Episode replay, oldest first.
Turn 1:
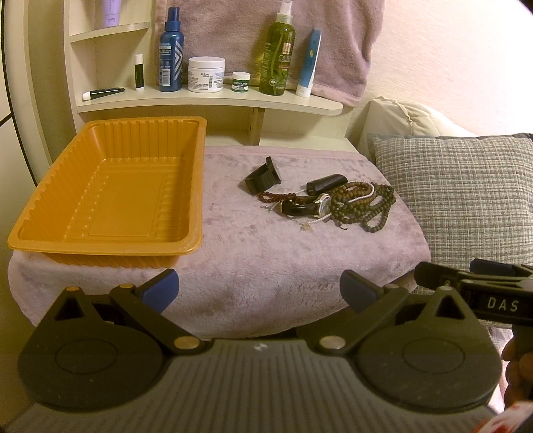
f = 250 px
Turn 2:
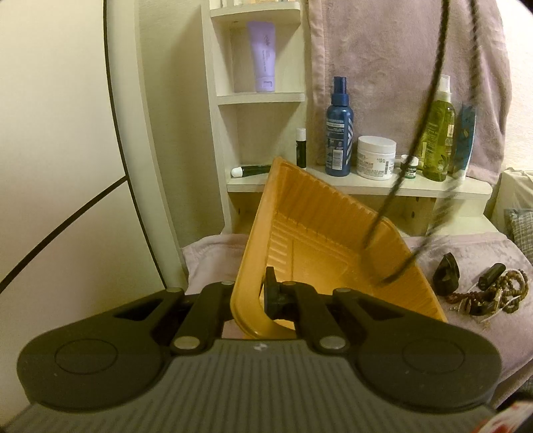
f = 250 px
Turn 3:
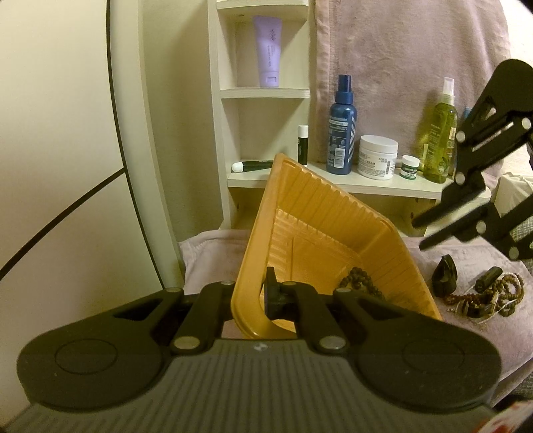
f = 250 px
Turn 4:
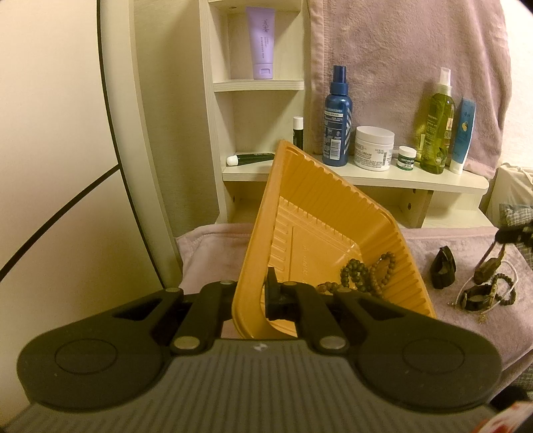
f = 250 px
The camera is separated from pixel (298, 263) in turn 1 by 27.4 cm.
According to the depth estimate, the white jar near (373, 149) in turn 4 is 33.0 cm from the camera.
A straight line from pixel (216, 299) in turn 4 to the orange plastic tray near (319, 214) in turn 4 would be 27.2 cm long.
